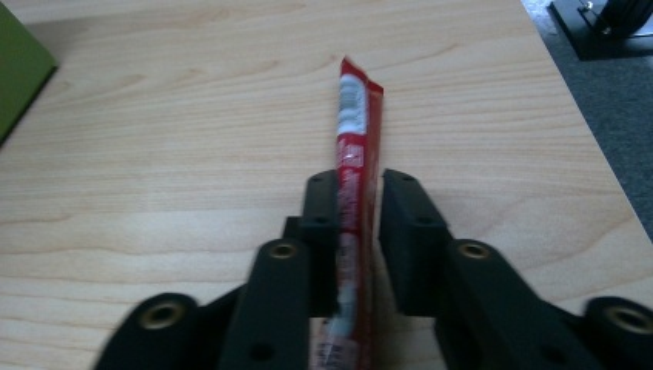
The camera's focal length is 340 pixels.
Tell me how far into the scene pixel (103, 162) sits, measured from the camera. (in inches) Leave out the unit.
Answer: 6.5
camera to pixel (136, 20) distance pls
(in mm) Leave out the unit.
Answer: 243
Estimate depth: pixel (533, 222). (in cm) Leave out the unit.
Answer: 11.9
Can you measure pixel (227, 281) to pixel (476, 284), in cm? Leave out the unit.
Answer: 9.1
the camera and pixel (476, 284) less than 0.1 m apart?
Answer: yes
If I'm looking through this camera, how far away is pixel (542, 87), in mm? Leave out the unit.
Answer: 153
